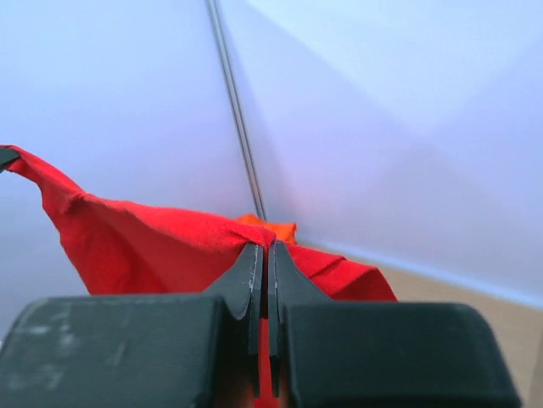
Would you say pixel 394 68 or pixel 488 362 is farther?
pixel 394 68

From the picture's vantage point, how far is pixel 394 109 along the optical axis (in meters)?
0.81

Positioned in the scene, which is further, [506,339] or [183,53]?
[183,53]

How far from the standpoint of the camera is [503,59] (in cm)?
62.8

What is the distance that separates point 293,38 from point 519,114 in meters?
0.57

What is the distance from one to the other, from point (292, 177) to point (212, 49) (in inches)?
19.52

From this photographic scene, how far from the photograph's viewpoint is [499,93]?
0.66 metres

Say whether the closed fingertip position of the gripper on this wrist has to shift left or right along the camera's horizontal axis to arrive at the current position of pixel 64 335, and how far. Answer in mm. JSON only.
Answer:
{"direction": "left", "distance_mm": 18}

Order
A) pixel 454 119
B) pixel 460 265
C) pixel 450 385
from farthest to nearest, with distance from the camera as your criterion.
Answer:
pixel 460 265 → pixel 454 119 → pixel 450 385

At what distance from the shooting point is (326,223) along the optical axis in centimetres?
114.7

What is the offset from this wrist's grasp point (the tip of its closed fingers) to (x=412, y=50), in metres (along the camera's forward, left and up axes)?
(0.577, -0.311, 0.355)

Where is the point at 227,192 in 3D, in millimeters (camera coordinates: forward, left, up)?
(1236, 167, 41)

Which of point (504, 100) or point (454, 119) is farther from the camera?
point (454, 119)

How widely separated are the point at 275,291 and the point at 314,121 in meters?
0.95

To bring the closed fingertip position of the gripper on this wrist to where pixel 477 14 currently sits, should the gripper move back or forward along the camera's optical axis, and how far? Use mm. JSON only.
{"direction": "forward", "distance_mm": 474}

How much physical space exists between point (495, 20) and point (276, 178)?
2.536ft

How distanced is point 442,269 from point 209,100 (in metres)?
0.89

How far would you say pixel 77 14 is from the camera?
2.612 ft

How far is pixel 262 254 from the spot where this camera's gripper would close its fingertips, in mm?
31

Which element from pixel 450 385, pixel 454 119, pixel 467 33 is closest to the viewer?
pixel 450 385

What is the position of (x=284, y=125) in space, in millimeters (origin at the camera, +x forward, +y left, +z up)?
(1075, -38, 252)

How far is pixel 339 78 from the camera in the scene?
2.863 feet

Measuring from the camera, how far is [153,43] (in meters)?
0.94

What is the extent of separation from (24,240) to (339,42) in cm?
91.2

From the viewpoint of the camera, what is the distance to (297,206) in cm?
121.1

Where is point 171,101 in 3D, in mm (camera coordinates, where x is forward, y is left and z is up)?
(1011, 308, 311)

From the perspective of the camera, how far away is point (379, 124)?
2.811ft
